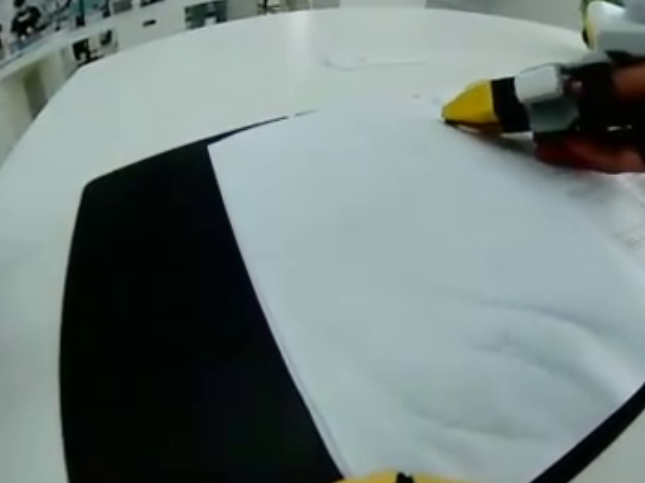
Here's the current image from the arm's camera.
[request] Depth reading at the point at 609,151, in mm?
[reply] 194 mm.
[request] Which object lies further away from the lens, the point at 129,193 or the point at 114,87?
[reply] The point at 114,87.
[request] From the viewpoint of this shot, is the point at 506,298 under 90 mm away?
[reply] No.
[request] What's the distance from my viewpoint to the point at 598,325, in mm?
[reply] 141 mm.
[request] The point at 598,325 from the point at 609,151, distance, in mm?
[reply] 127 mm.
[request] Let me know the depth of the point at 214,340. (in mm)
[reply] 159 mm.
